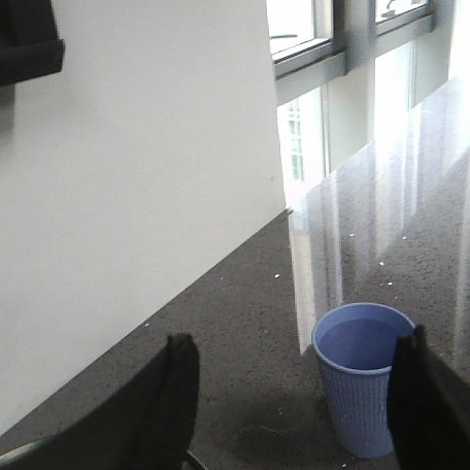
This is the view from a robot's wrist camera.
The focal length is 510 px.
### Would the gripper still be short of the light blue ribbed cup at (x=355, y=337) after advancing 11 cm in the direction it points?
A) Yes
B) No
A

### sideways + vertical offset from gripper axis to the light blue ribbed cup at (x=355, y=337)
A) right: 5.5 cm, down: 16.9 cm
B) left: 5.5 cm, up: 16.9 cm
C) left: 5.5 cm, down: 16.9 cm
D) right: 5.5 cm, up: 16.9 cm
A

